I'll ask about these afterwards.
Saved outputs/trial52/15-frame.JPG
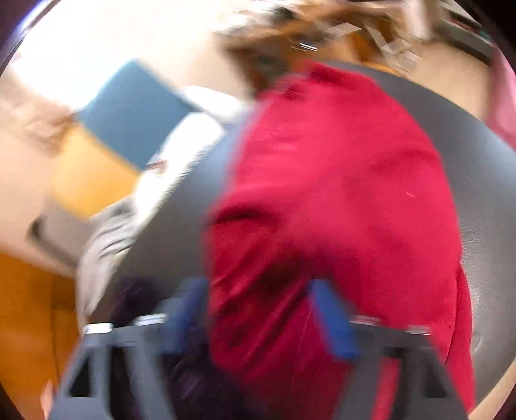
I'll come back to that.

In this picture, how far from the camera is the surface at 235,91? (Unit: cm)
100.9 cm
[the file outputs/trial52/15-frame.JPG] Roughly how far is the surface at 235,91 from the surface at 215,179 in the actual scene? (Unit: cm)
103.6 cm
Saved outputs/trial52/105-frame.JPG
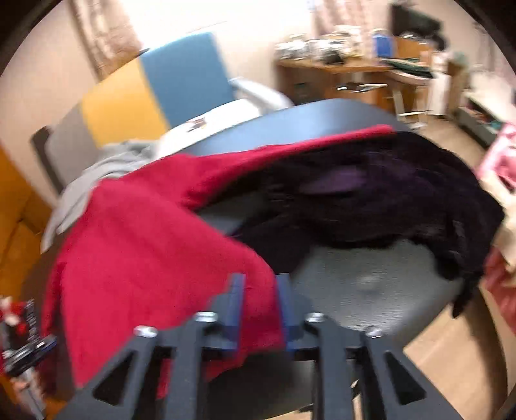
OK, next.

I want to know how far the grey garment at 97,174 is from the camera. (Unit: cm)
63.8 cm
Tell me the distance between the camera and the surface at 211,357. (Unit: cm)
6.7 cm
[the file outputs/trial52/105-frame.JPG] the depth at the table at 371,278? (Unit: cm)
18.8 cm
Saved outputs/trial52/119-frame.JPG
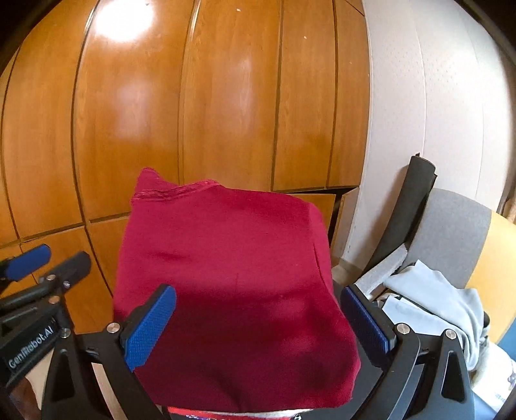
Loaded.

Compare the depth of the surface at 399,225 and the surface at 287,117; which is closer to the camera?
the surface at 287,117
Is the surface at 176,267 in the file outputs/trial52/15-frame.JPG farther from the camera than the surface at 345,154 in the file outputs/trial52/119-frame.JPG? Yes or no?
no
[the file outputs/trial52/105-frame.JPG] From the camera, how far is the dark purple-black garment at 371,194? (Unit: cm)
20.1 cm
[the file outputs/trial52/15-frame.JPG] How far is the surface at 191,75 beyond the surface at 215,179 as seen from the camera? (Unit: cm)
53.7 cm
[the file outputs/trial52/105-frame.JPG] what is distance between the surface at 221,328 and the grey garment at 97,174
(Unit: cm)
93.5 cm
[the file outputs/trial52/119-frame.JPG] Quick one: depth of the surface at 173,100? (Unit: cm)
49.5 cm
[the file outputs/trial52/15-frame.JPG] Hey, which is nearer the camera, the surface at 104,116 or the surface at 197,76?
the surface at 104,116
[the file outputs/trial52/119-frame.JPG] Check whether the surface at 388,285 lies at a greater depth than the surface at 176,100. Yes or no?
yes
